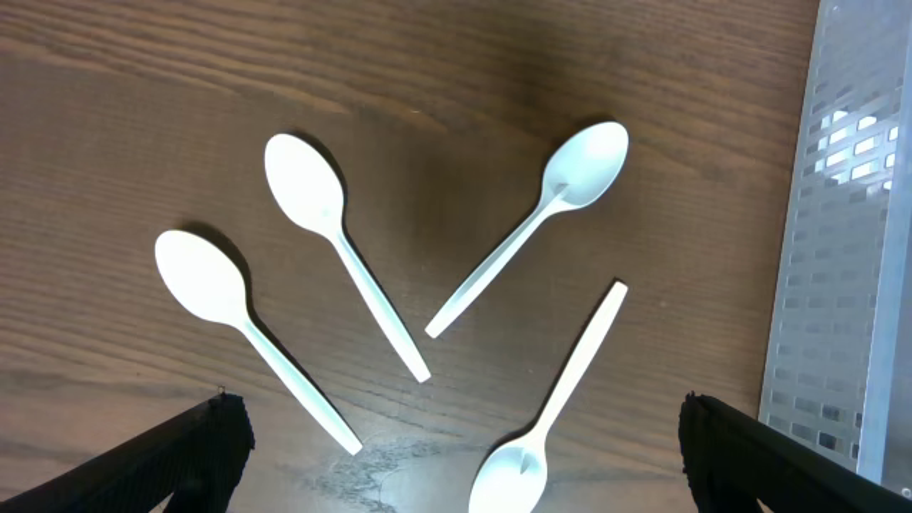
How much reach is still needed along the approach axis to get level with the handle @ (305, 392) in centimeters?
about 13.7 cm

What's the distance from the claw tips to the white plastic spoon @ (305, 185) in centimeters?
about 21.5 cm

Tell me the sideways distance I'd have to cover to line up with the handle @ (305, 392). Use centimeters.
left 9.0 cm

